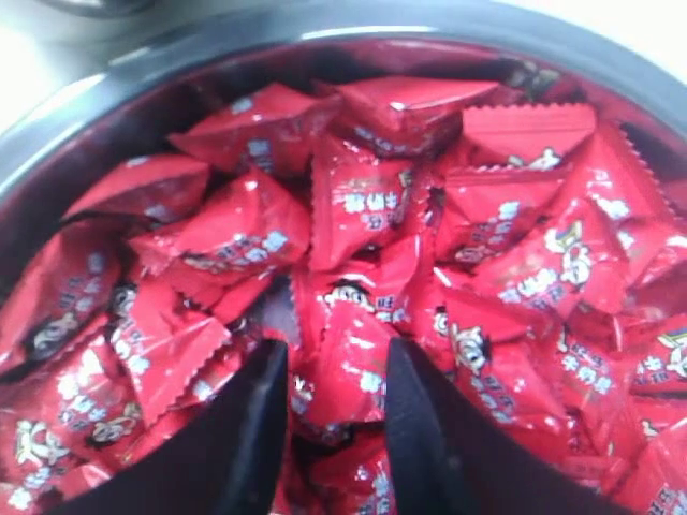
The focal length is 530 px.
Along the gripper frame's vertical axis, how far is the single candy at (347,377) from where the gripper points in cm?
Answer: down by 0.3 cm
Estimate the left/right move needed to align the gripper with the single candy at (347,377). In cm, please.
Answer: right by 0.2 cm
